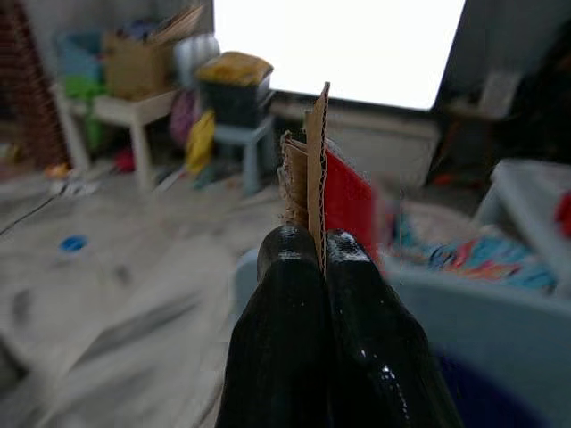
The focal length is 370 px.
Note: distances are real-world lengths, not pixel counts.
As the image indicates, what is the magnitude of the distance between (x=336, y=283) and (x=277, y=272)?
12mm

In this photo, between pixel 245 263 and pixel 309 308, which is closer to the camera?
pixel 309 308

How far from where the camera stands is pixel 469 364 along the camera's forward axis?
36.6cm

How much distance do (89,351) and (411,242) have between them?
990 mm

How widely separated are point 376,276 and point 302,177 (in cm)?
6.1

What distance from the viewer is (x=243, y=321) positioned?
65 mm

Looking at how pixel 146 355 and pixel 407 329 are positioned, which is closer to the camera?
pixel 407 329

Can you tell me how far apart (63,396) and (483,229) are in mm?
1157

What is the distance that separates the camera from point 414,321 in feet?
0.211

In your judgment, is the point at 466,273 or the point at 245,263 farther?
the point at 466,273

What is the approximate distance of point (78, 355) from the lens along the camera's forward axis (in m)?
0.942

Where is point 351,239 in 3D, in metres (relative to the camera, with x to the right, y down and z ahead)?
(0.015, 0.007, 0.084)

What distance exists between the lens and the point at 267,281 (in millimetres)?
71

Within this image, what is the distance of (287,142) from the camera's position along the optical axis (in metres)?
0.143

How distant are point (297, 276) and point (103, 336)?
3.630ft

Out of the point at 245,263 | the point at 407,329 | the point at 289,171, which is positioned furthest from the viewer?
the point at 245,263

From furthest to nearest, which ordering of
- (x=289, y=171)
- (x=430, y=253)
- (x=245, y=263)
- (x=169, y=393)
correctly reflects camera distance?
1. (x=430, y=253)
2. (x=169, y=393)
3. (x=245, y=263)
4. (x=289, y=171)

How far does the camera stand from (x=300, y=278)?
69mm

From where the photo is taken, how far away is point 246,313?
0.220ft

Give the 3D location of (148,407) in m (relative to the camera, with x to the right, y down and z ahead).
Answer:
(-0.328, 0.463, 0.848)

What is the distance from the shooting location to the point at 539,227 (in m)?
0.795

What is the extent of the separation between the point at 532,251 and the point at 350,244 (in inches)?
38.25

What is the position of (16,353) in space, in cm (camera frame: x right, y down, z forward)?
(-70.4, 37.1, 93.8)
